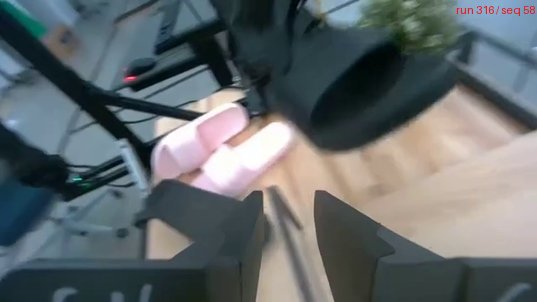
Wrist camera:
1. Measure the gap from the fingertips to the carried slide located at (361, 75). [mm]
137 millimetres
